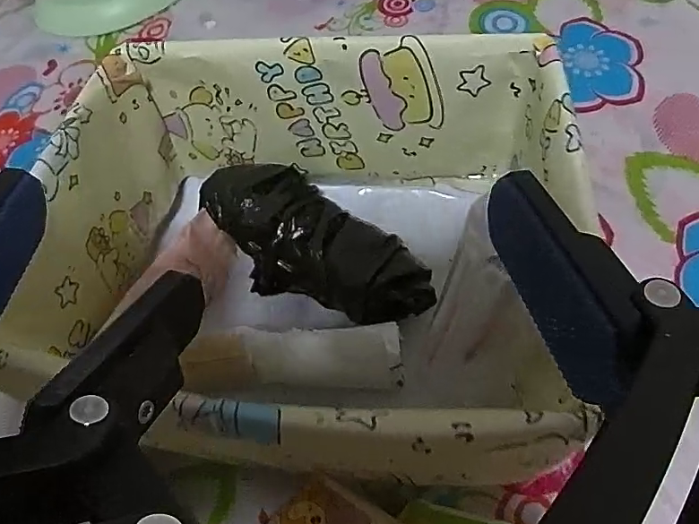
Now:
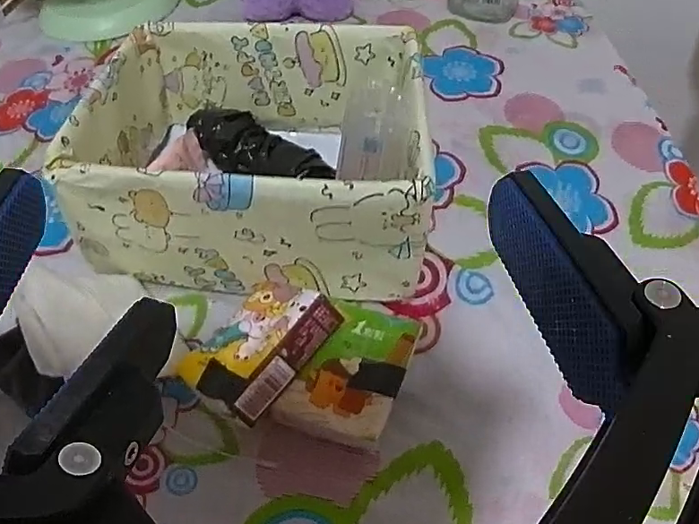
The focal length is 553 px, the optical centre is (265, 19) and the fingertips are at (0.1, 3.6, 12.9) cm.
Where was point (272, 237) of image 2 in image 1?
[322, 459]
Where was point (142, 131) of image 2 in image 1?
[134, 209]
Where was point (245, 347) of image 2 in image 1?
out of view
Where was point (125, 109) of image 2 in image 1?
[97, 192]
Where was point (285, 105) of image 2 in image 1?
[348, 155]
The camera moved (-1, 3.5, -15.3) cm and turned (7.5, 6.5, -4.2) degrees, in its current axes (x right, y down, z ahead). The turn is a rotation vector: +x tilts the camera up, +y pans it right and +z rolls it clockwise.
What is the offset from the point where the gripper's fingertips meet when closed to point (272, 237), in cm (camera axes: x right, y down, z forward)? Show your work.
Match in image 1: (322, 459)
Lens distortion: too large to triangulate
Estimated depth: about 25.6 cm
Right of the camera: about 0.3 cm
Down from the camera: about 10.7 cm
From the fingertips = (right, down, depth) - fingertips = (0.3, 10.7, 25.6) - (0.1, 3.6, 12.9) = (0.2, 7.1, 12.7) cm
Between the fingers? no
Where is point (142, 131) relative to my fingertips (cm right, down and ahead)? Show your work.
Match in image 1: (134, 209)
Lens distortion: large, but it has little effect on this depth
Corrected for the turn = (134, 209) rotated by (-7.5, -6.5, 4.2) degrees = (38, 289)
Shift in y = 289 - 131 = 158 px
Pixels from centre = 289 - 19 = 270 px
Depth = (focal length * move down - pixels from centre * move ahead) / shift = (553 * 3.5 - 270 * (-15.3)) / 158 = (1935.5 - (-4131)) / 158 = 6066.5 / 158 = 38.4 cm
Right of the camera: about -8.8 cm
Down from the camera: about 8.0 cm
From the fingertips = (right, down, depth) - fingertips = (-8.8, 8.0, 38.4) - (0.1, 3.6, 12.9) = (-8.9, 4.4, 25.5) cm
Between the fingers? no
